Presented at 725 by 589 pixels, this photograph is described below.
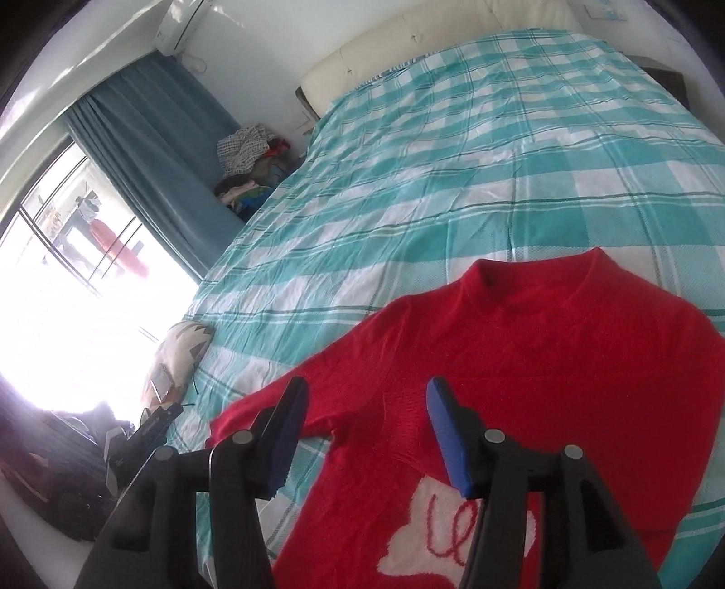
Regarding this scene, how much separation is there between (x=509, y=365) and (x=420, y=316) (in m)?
0.118

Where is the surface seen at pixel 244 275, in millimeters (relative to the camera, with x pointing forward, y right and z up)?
(779, -368, 110)

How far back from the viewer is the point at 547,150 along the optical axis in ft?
1.122

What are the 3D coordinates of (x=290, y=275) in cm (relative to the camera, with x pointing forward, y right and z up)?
(57.8, -16.3, 7.8)

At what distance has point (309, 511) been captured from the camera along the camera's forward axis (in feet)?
0.776

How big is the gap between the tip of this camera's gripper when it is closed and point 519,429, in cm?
14.1

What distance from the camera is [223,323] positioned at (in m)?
0.685

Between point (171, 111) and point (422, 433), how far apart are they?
8.605ft

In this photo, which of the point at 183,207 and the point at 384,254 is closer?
the point at 384,254

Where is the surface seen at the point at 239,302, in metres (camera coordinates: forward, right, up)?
(0.675, -0.332, 0.023)

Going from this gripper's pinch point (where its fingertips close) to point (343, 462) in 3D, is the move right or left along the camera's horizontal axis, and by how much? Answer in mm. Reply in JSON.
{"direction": "left", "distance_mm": 25}

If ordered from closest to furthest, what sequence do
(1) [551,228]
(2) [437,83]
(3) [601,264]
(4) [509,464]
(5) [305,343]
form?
(4) [509,464] → (3) [601,264] → (1) [551,228] → (5) [305,343] → (2) [437,83]

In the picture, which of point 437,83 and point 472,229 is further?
point 437,83

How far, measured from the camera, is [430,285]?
1.078 feet

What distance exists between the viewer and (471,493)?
0.064 metres

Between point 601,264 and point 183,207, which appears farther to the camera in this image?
point 183,207

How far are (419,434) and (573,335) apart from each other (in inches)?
6.34

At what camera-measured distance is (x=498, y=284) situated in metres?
0.260

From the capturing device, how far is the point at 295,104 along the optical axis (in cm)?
155.3

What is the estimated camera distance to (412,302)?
0.321 meters

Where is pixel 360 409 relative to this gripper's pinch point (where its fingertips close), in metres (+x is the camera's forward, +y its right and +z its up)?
(0.152, -0.008, -0.066)

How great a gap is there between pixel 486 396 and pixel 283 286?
0.464 meters

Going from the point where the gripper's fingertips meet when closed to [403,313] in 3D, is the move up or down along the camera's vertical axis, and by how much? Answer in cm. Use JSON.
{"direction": "up", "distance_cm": 3.5}

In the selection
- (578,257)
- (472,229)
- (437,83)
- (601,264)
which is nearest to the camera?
(601,264)

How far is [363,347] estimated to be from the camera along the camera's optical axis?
327 millimetres

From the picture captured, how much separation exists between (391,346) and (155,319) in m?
2.424

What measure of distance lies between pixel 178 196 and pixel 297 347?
180.7 cm
